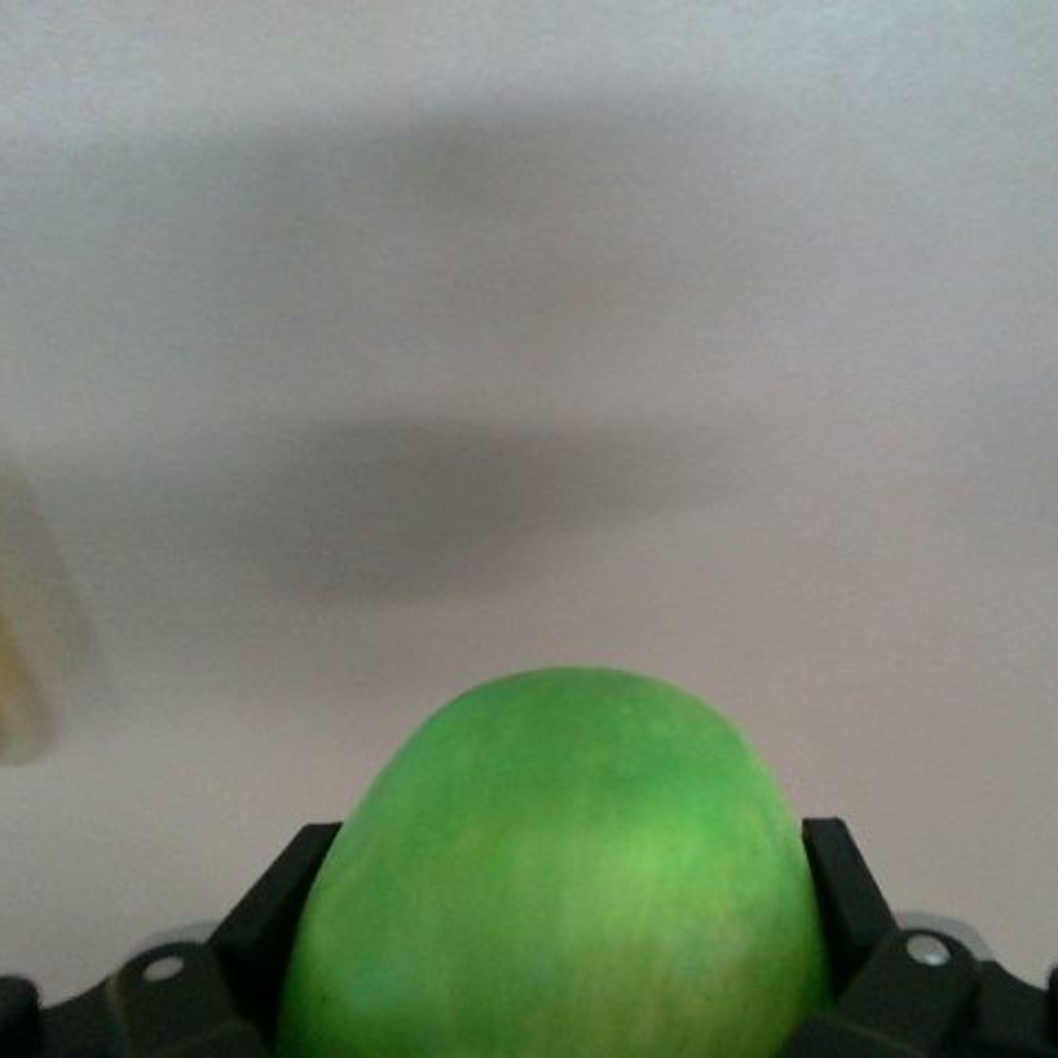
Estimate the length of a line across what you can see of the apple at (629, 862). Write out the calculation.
Actual size ≈ 7.1 cm
Edge pixels: (325, 862), (805, 862)
Size in the image = 805 - 325 = 480 px
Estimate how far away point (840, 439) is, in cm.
33.2
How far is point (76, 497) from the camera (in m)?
0.360
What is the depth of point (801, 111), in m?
0.276
